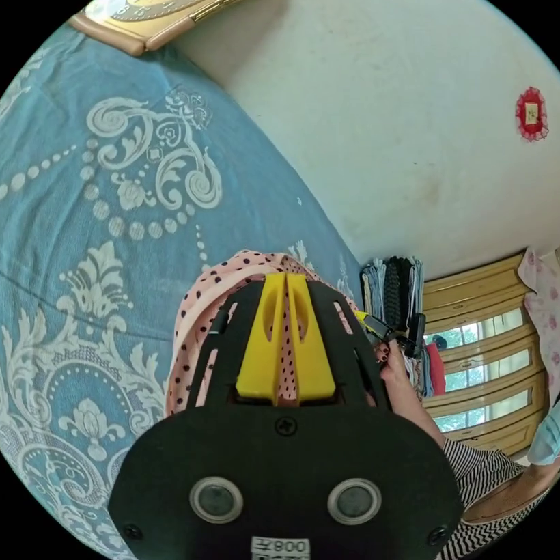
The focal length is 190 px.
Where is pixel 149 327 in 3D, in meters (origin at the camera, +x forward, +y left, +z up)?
(0.149, 0.120, -0.043)

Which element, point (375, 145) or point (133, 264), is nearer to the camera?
point (133, 264)

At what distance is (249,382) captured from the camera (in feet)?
0.209

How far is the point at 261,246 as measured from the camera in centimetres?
31.9

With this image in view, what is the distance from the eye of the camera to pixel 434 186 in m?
0.542

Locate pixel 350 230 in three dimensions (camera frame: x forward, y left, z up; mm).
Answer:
(822, -320, 226)

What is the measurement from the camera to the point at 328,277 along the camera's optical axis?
22.16 inches

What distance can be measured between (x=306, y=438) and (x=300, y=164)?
2.064ft

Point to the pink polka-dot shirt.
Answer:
(191, 303)

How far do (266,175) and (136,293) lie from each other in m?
0.348

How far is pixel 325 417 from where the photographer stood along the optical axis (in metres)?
0.048

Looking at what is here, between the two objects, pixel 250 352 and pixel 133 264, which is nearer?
pixel 250 352

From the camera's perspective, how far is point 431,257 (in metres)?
1.031

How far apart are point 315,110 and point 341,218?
44.6 cm

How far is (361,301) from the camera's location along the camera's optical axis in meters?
0.927

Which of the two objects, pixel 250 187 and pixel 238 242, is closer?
pixel 238 242

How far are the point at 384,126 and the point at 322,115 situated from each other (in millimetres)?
183

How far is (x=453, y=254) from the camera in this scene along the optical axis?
0.979 meters
